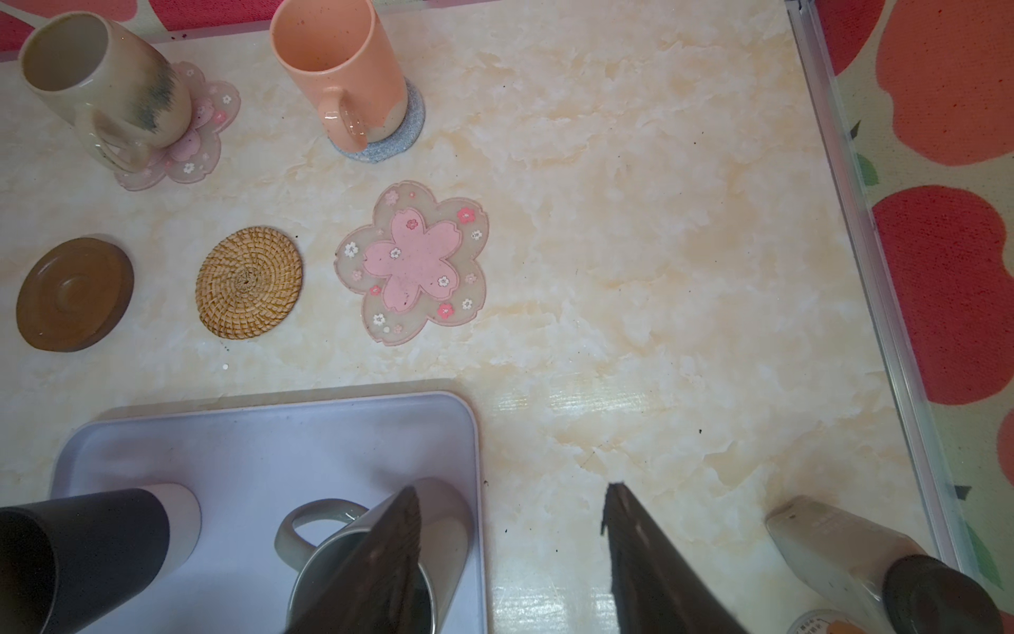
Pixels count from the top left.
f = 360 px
Give your best guess for how wide the rattan coaster located at [251, 269] is.
Options: 13 millimeters | 108 millimeters | 53 millimeters | 26 millimeters
108 millimeters
I'm trying to figure out if the grey-blue coaster located at [378, 150] or the grey mug located at [449, 527] is closer to the camera. Which?
Options: the grey-blue coaster | the grey mug
the grey mug
Give the depth of the rattan coaster located at [251, 269] relative to the camera.
Options: 353 millimeters | 1535 millimeters | 940 millimeters | 576 millimeters
353 millimeters
